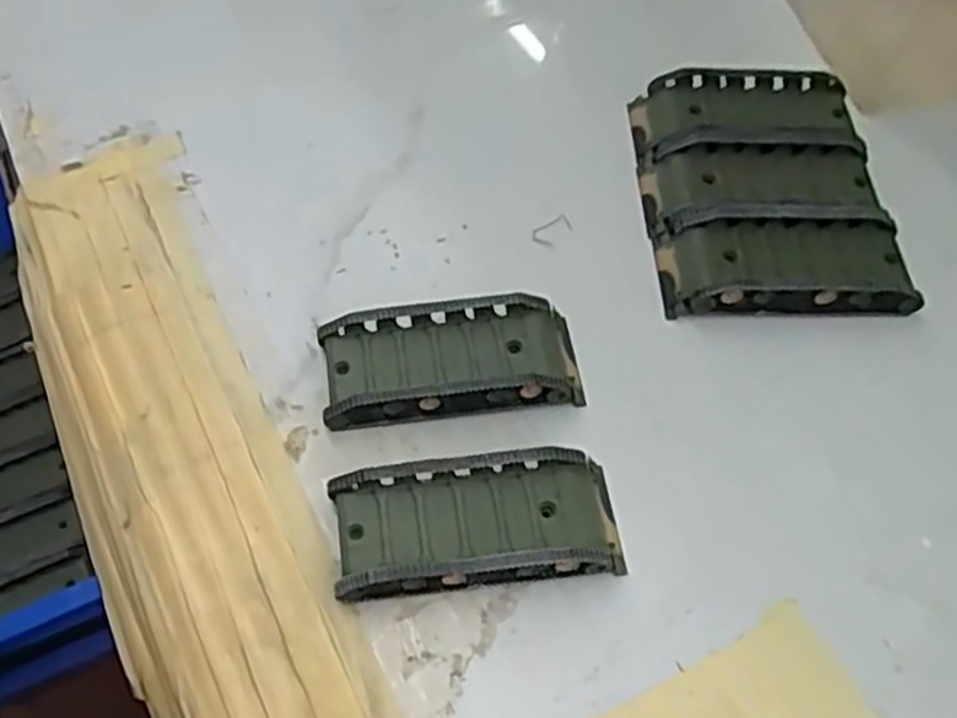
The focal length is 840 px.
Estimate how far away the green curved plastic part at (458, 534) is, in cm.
28.9
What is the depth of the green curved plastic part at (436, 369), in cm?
32.2
